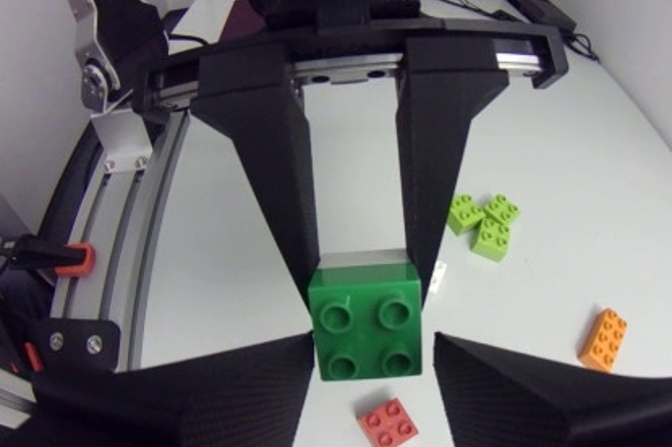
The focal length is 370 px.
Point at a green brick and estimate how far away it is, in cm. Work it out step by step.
Pixel: (366, 324)
Edge pixels: (362, 266), (370, 378)
Span in the image = √((370 - 362)² + (378 - 266)²) = 112 px
Real span ≈ 4.4 cm
Depth = focal length · real span / span in the image = 370 · 4.4 / 112 = 14.5 cm
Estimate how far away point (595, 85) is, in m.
0.651
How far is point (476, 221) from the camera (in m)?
0.350
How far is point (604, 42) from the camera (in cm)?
71.5
